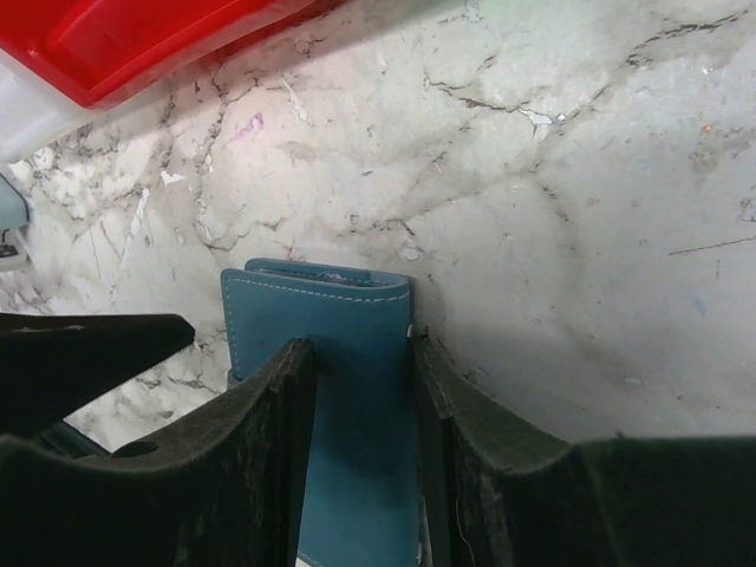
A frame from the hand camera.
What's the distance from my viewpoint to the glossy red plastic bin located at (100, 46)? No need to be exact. Depth: 16 centimetres.
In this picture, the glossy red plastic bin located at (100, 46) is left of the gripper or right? I'm going with left.
